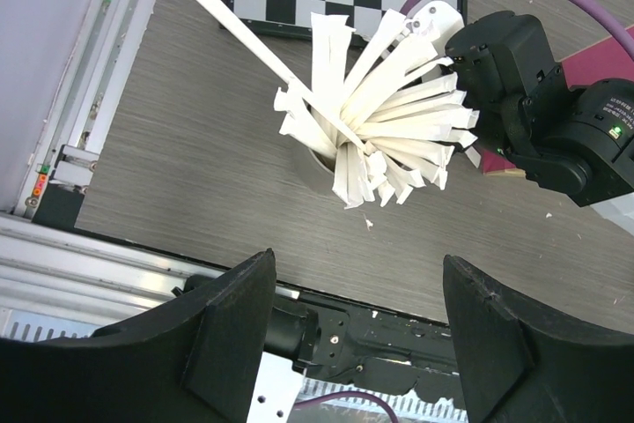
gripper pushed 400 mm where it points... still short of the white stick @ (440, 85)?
no
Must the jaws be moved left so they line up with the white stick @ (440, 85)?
no
